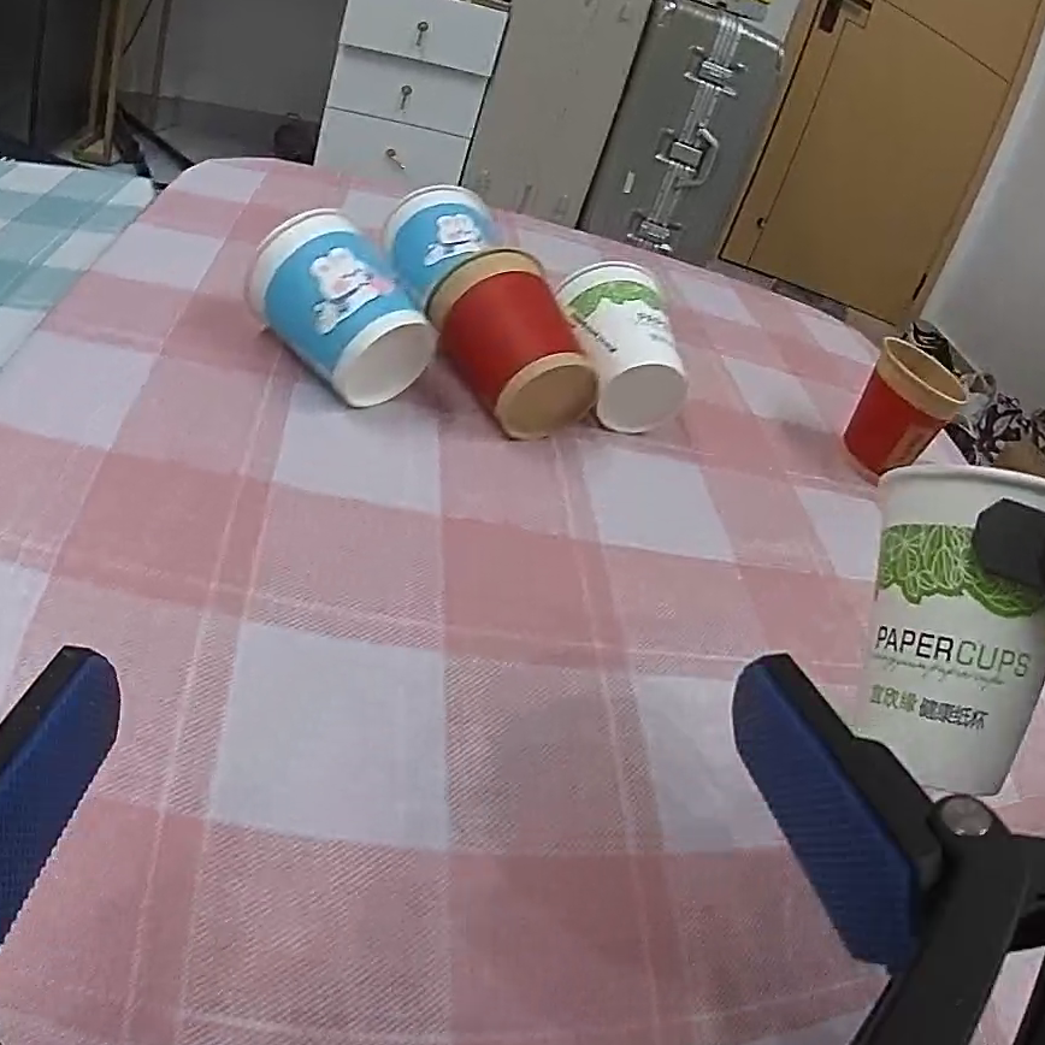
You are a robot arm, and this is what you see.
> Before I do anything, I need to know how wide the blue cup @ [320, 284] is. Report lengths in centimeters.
6.3 cm
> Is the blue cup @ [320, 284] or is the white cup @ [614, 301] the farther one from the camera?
The white cup
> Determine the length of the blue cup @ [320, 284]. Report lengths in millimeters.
107 mm
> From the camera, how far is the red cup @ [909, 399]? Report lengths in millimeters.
430 mm
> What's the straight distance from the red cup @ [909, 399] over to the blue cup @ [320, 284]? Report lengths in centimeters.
39.2 cm
